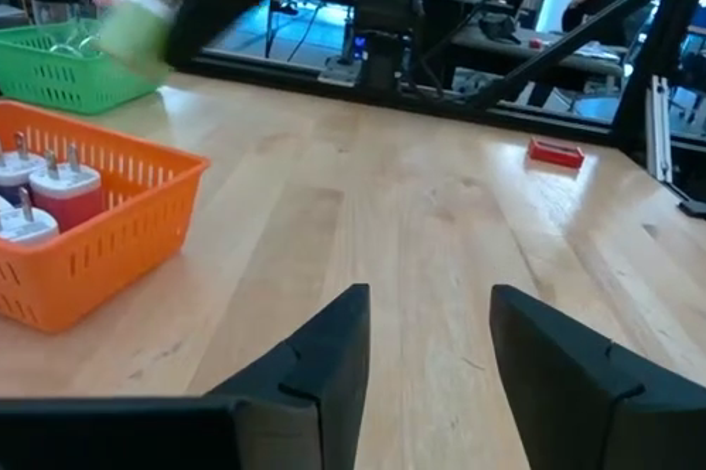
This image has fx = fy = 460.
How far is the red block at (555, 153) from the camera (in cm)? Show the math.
True size ~ 6.5 cm
Edges: (528, 147), (583, 159)
Size in pixels = sqrt((583 - 528)**2 + (159 - 147)**2) = 56 px
Distance = focal length * true size / size in pixels = 460 * 6.5 / 56 = 53.4 cm
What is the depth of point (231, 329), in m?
0.227
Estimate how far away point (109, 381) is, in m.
0.189
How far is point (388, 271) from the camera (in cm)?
29.4
